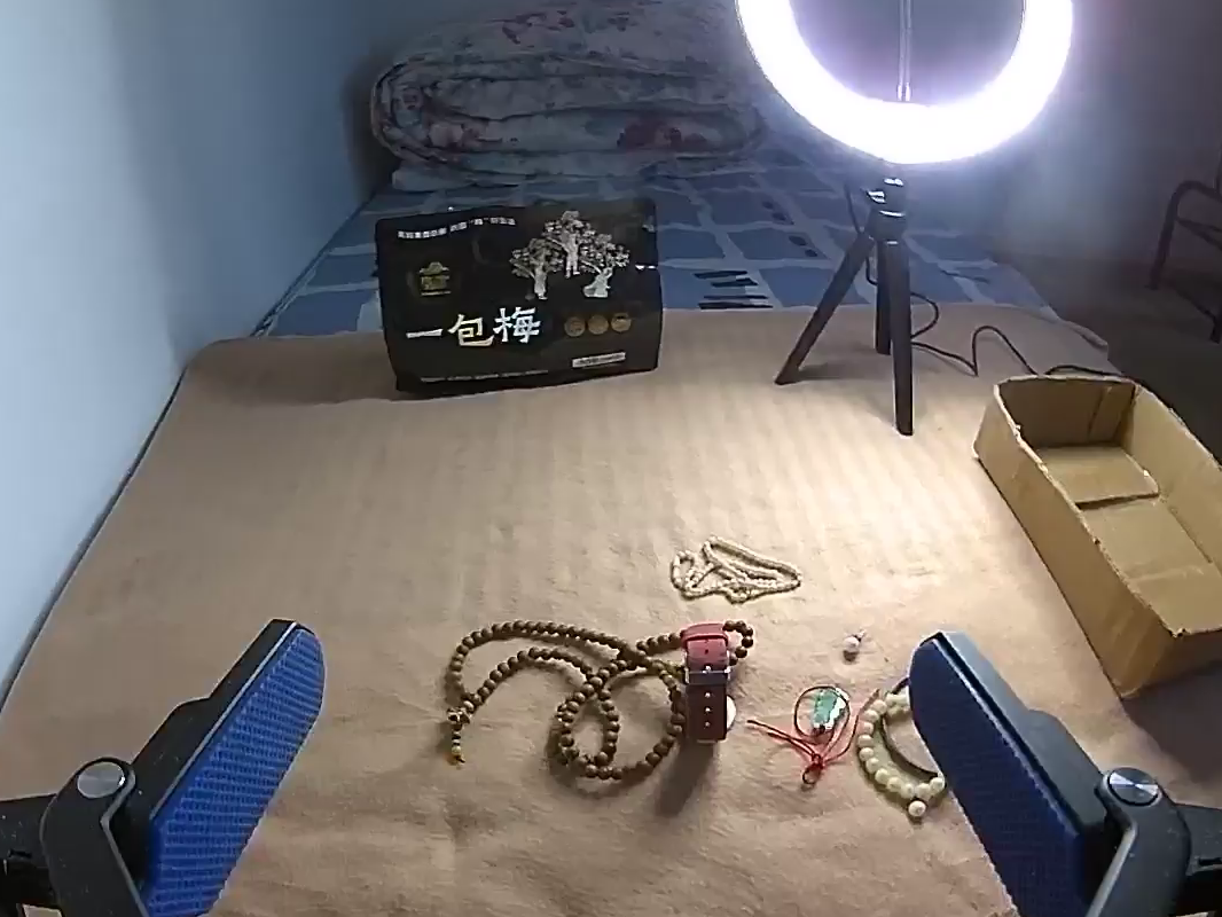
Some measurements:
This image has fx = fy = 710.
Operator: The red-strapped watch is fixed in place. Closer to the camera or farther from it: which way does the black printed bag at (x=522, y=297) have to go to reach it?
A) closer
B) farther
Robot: A
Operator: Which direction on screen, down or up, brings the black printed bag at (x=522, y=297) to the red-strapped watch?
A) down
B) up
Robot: A
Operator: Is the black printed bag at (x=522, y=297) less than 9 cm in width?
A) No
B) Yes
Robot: A
